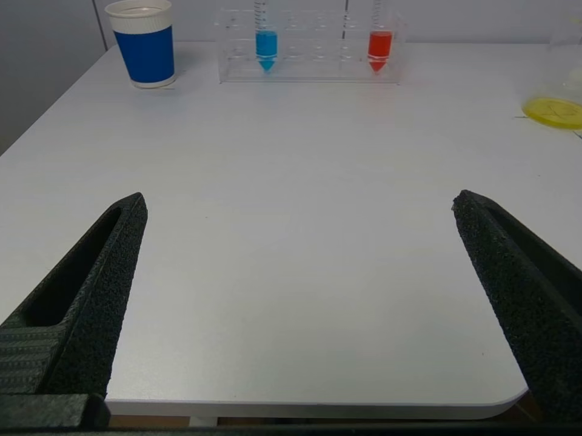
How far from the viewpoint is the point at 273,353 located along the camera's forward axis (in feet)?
0.751

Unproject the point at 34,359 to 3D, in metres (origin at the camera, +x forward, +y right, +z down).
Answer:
(0.065, -0.044, 0.024)

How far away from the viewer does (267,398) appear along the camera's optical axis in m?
0.209

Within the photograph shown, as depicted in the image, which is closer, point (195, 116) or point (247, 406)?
point (247, 406)

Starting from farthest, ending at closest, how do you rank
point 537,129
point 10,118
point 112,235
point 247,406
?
point 10,118 > point 537,129 > point 247,406 > point 112,235

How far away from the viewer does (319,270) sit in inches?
10.89

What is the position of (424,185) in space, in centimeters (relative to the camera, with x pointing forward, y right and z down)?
(35.2, 11.8, -2.9)

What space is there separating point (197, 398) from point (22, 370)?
16.2cm

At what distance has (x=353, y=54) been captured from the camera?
1.787 ft

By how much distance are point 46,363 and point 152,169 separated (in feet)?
1.053

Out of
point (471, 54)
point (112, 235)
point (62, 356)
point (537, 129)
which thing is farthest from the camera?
point (471, 54)

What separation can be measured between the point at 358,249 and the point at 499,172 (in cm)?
17.6

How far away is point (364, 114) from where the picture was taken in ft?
1.481

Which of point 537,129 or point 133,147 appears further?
point 537,129

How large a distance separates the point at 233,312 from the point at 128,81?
0.407 meters

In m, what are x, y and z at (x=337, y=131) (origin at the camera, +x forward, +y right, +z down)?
(0.422, 0.050, -0.093)

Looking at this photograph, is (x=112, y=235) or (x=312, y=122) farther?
(x=312, y=122)

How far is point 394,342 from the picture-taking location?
0.237m

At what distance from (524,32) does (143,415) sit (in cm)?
76.4

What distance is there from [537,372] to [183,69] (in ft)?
1.849

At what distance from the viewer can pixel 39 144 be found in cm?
39.4

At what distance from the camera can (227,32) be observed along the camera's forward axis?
58.5 cm

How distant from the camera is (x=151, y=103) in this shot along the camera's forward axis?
1.532 feet
